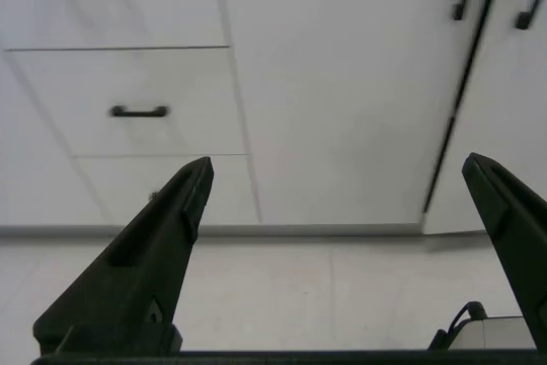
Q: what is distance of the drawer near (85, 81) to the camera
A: 58.1 centimetres.
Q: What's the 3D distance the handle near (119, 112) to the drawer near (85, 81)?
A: 7.1 centimetres.
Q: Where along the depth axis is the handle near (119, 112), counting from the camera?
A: 60.2 centimetres.
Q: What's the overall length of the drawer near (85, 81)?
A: 36.5 centimetres.
